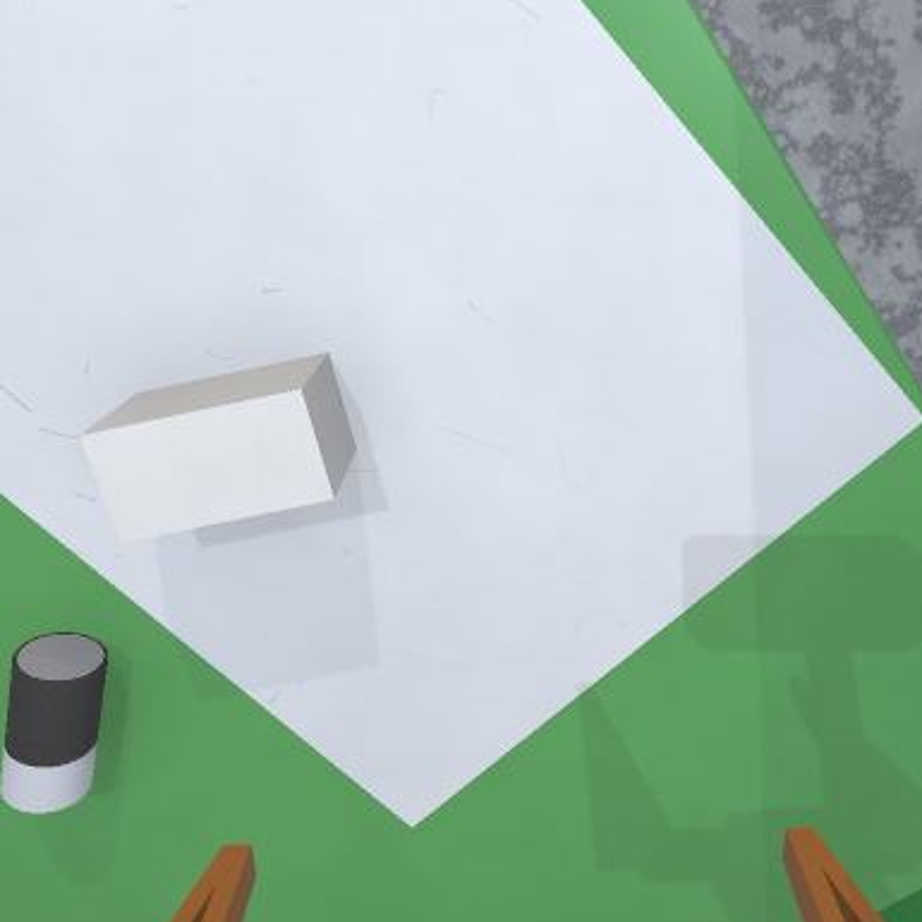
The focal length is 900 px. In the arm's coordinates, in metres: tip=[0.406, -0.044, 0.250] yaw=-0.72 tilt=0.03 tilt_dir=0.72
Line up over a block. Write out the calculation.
Block: at (221, 449)
Spot straight below the gripper: (510, 378)
Gap right in the image ≈ -0.094 m
Gap up in the image ≈ -0.008 m
Image right, in the arm's axes = (cos(yaw), sin(yaw)) = (cos(-0.72), sin(-0.72)) = (0.752, -0.659)
Image up, in the arm's axes = (-sin(yaw), cos(yaw)) = (0.659, 0.752)
Move = gap right × image right + gap up × image up = -0.094 × (0.752, -0.659) + (-0.008) × (0.659, 0.752) = (-0.076, 0.056) m
New position = tip + move = (0.406, -0.044) + (-0.076, 0.056) = (0.330, 0.012) m
Length of the move = √((-0.076)² + 0.056²) = 0.094 m
Lined up before moving (within 0.02 m)? 0.094 ≥ 0.02, so no
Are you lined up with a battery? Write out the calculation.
Battery: at (53, 722)
Spot straight below the gripper: (510, 378)
Gap right in the image ≈ -0.175 m
Gap up in the image ≈ -0.122 m
Image right, in the arm's axes = (cos(yaw), sin(yaw)) = (cos(-0.72), sin(-0.72)) = (0.752, -0.659)
Image up, in the arm's axes = (-sin(yaw), cos(yaw)) = (0.659, 0.752)
Move = gap right × image right + gap up × image up = -0.175 × (0.752, -0.659) + (-0.122) × (0.659, 0.752) = (-0.212, 0.024) m
New position = tip + move = (0.406, -0.044) + (-0.212, 0.024) = (0.194, -0.020) m
Length of the move = √((-0.212)² + 0.024²) = 0.213 m
Lined up (within 0.02 m)? 0.213 ≥ 0.02, so no
